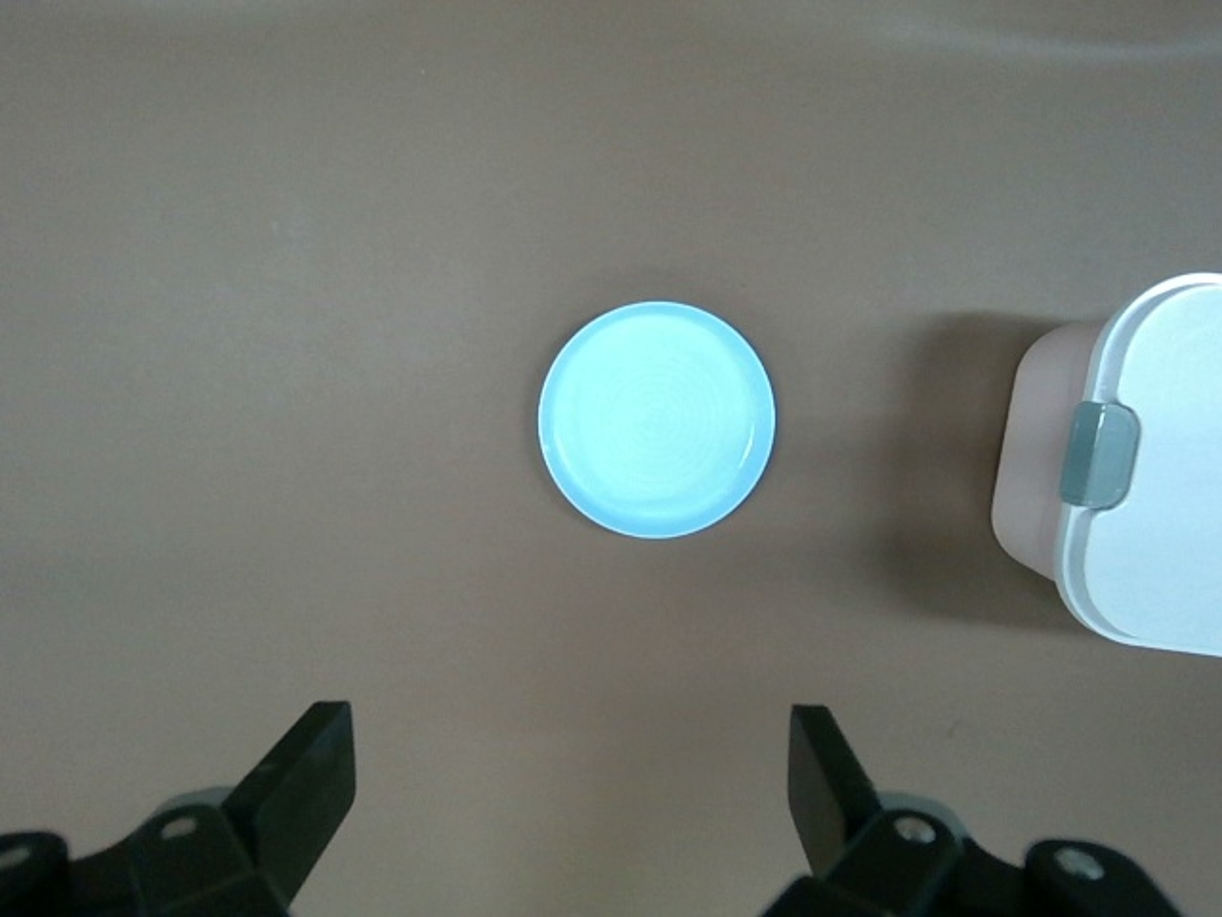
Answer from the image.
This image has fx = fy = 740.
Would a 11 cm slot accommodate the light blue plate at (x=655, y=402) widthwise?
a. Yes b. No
b. No
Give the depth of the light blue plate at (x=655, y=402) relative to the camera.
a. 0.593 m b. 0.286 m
a. 0.593 m
